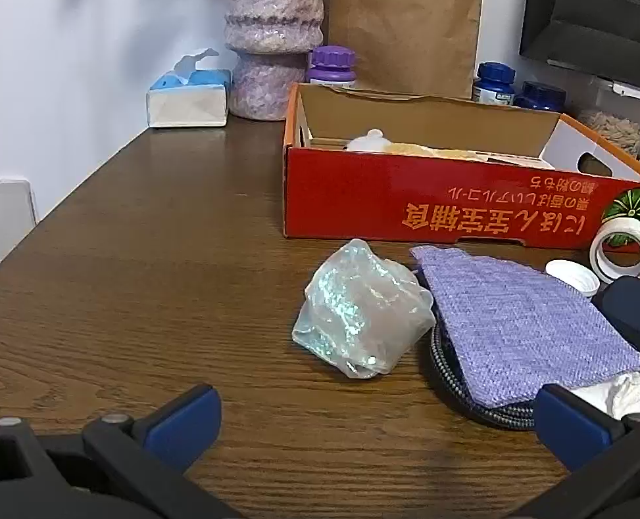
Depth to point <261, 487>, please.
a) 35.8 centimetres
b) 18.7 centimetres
b)
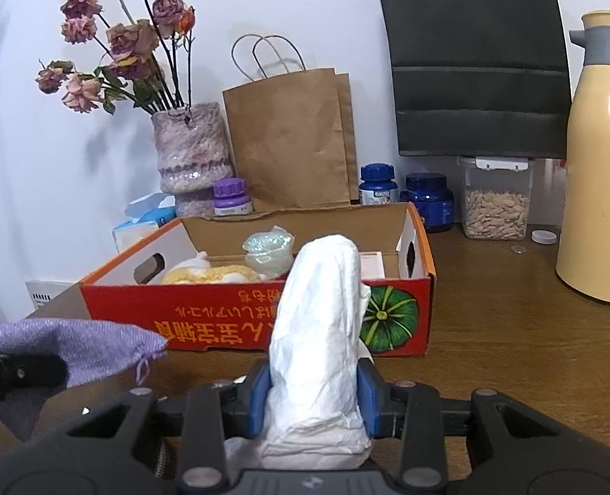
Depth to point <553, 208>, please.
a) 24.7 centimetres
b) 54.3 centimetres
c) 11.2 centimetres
b)
